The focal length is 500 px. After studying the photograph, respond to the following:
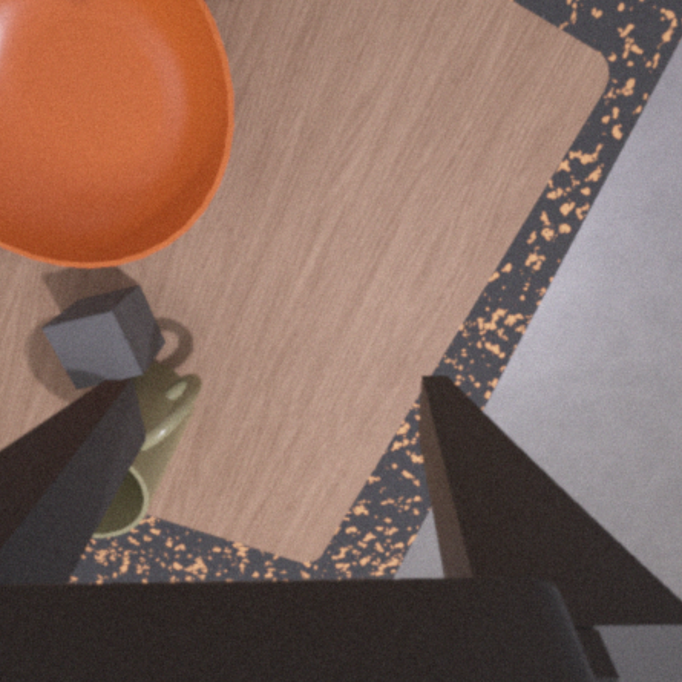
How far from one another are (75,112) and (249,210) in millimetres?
114

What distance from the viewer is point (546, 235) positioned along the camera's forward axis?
0.334 meters

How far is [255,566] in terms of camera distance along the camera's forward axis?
47.7 cm

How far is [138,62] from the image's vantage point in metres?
0.286

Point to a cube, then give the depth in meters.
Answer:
(106, 337), 0.319 meters

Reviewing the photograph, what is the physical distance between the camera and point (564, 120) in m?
0.300

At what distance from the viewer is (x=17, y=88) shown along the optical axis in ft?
0.961

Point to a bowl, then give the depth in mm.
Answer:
(69, 75), 290 mm

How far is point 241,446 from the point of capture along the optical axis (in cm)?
41.5

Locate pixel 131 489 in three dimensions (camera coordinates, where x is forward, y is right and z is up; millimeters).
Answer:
(356, -143, -101)

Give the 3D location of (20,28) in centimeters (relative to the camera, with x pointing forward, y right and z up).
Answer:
(27.8, -17.9, 17.5)

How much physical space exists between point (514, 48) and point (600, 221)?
2.619 feet

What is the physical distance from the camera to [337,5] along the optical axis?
0.902 feet

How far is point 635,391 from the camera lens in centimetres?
114.1

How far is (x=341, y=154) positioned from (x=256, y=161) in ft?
0.176
